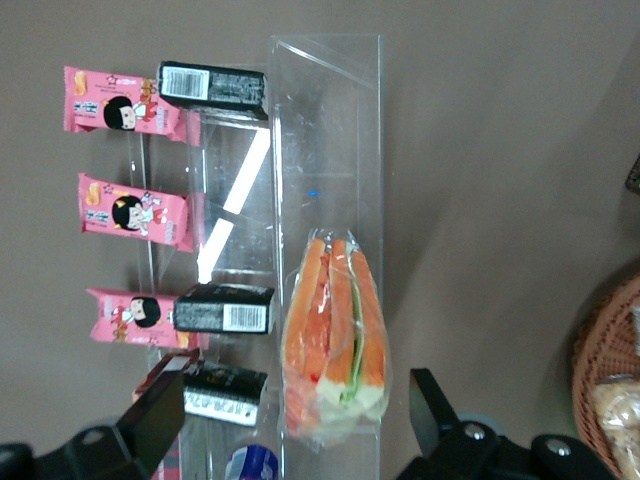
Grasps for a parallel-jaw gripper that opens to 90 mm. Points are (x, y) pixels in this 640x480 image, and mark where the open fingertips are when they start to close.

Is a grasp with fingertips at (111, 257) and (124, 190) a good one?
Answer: No

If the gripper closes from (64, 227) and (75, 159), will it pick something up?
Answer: No

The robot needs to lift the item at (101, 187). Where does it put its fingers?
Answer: [[128, 169], [152, 249]]

